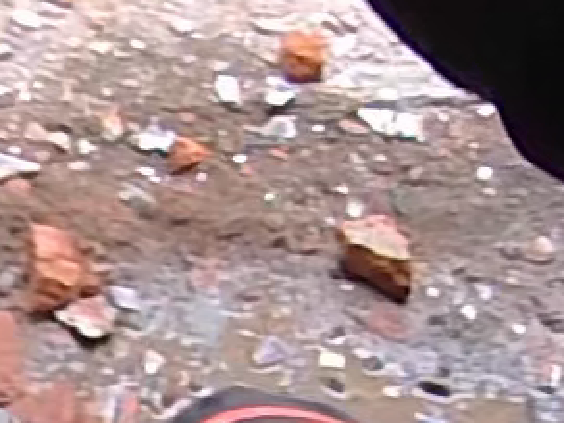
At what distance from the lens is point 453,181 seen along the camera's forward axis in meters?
1.237

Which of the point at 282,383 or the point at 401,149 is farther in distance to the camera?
the point at 401,149

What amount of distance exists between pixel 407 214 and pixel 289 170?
144 millimetres

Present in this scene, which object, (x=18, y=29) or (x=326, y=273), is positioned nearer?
(x=326, y=273)

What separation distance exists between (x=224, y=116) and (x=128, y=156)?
12.8cm

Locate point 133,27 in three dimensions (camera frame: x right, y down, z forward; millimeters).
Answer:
(-197, -244, 1435)

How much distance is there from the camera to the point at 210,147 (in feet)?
4.144

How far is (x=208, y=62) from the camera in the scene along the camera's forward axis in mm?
1375

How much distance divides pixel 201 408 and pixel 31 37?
2.631ft

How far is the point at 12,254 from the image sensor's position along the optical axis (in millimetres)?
1163

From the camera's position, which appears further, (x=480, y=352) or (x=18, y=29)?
(x=18, y=29)

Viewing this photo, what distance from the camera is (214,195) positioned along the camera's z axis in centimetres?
121.9

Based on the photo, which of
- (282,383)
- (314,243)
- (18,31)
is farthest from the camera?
(18,31)

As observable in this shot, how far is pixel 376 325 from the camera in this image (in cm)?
111.7

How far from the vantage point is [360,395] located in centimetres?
105.6

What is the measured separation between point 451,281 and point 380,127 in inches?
9.00

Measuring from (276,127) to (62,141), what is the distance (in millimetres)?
251

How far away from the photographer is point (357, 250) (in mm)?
1146

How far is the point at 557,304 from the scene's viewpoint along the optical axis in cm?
114.0

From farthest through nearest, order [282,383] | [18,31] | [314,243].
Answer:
[18,31]
[314,243]
[282,383]

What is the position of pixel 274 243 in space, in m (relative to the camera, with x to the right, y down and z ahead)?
(-0.009, 0.034, 1.186)

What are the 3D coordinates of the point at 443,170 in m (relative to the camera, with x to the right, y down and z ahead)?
(0.182, -0.047, 1.242)

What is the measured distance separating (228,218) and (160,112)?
0.178 meters
